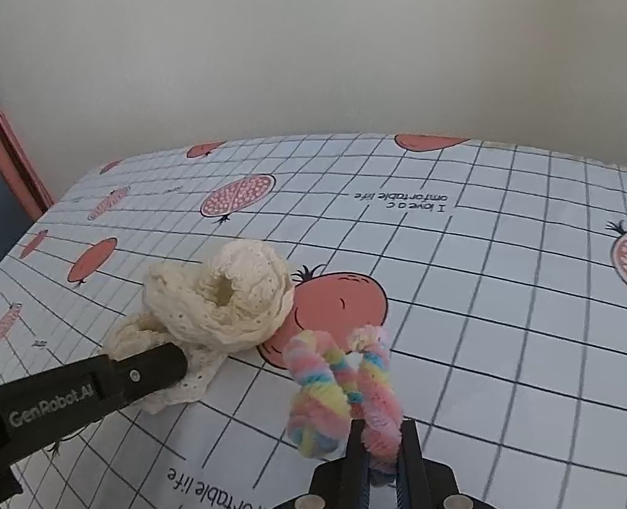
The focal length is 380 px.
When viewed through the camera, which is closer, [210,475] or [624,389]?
[624,389]

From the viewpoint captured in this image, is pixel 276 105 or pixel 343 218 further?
pixel 276 105

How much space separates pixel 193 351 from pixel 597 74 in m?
0.39

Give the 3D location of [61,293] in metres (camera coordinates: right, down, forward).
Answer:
(-0.262, 0.025, 0.328)

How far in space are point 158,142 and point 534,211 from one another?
26.37 inches

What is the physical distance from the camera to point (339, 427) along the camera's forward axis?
0.10 metres

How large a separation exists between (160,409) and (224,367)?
0.04 metres

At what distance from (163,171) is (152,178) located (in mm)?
17

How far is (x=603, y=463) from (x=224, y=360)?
0.603ft

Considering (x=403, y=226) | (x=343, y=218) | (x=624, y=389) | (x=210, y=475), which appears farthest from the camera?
(x=343, y=218)

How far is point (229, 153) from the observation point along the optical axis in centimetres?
42.4

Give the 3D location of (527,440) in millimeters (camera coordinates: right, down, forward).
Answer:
(80, 68, 114)

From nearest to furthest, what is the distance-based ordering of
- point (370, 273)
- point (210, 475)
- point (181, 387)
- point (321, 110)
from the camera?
point (210, 475)
point (181, 387)
point (370, 273)
point (321, 110)

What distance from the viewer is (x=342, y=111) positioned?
1.463 ft

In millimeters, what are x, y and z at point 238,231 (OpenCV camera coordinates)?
(-57, -18, 284)

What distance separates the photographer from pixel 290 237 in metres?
0.26

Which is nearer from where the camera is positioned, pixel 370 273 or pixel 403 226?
pixel 370 273

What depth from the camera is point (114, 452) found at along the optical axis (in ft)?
0.55

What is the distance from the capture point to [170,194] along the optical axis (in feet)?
1.30

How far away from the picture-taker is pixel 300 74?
1.444 feet

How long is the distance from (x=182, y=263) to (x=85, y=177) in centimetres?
57.4

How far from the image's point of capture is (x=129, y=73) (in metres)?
0.59

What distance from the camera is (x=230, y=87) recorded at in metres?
0.51
